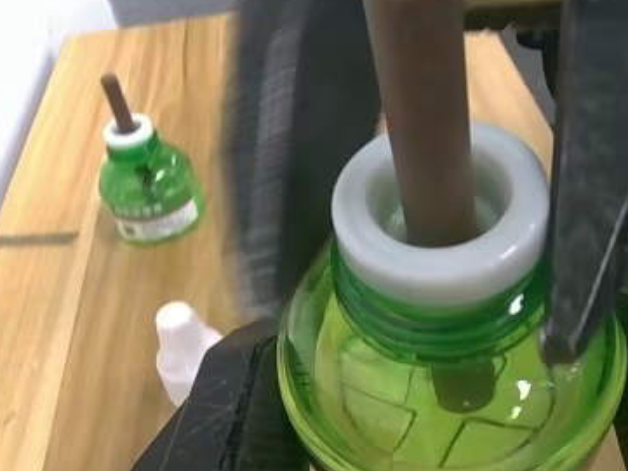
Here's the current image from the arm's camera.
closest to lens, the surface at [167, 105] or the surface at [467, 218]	The surface at [467, 218].
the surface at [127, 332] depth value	0.318 m.
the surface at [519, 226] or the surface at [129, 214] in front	The surface at [519, 226].
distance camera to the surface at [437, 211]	0.069 m.
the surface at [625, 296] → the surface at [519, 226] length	0.025 m.
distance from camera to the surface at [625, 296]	0.081 m.
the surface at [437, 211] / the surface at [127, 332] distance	0.271 m.
